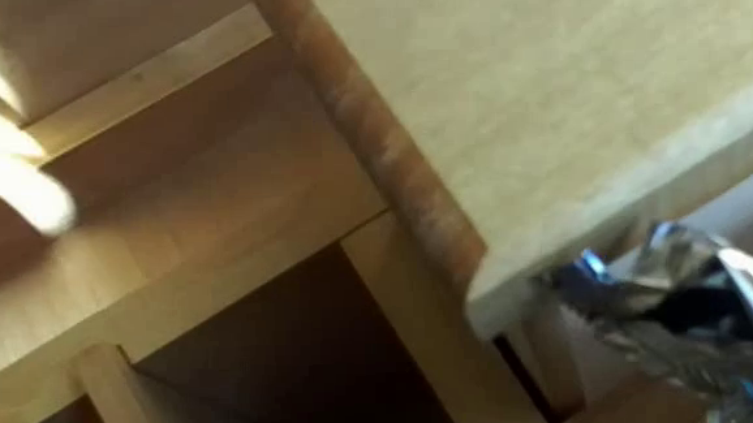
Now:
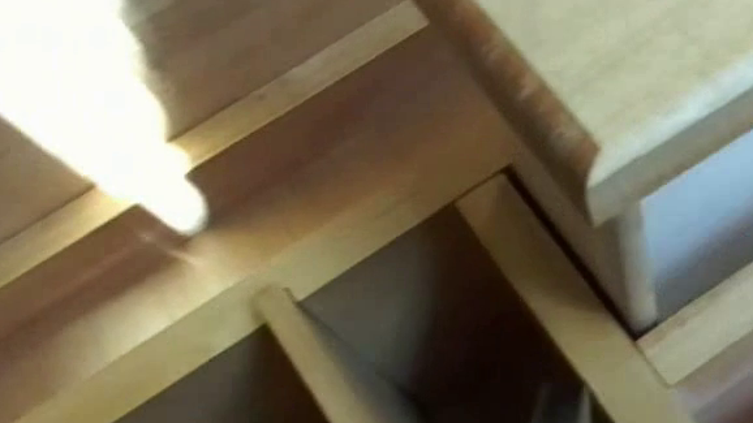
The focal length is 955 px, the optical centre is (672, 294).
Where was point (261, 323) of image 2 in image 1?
[80, 394]
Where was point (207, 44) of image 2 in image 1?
[63, 15]
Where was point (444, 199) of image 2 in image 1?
[327, 238]
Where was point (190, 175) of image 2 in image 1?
[48, 167]
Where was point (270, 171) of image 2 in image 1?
[151, 162]
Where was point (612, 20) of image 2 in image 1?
[517, 54]
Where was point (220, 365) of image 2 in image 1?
out of view
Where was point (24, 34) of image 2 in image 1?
out of view
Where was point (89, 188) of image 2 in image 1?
out of view
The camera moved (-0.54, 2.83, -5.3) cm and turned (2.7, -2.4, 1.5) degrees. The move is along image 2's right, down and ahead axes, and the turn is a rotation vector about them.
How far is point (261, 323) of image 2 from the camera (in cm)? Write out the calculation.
Match in image 1: (80, 394)
Lens distortion: small
Corrected for the turn = (80, 394) rotated by (-2.7, 2.4, -1.5) degrees = (134, 451)
Shift in y = 451 - 323 = 128 px
Pixels from centre = 451 - 294 = 157 px
Depth = (focal length * move down - pixels from centre * move ahead) / shift = (955 * 2.83 - 157 * (-5.3)) / 128 = (2702.65 - (-832.1)) / 128 = 3534.75 / 128 = 27.6 cm
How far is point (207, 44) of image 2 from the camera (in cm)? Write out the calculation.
Match in image 1: (63, 15)
Lens distortion: small
Corrected for the turn = (63, 15) rotated by (-2.7, 2.4, -1.5) degrees = (118, 84)
Shift in x = 118 - 207 = -89 px
Pixels from centre = 118 - 672 = -554 px
Depth = (focal length * move right - pixels from centre * move ahead) / shift = (955 * (-0.54) - (-554) * (-5.3)) / (-89) = (-515.7 - 2936.2) / (-89) = -3451.9 / (-89) = 38.8 cm
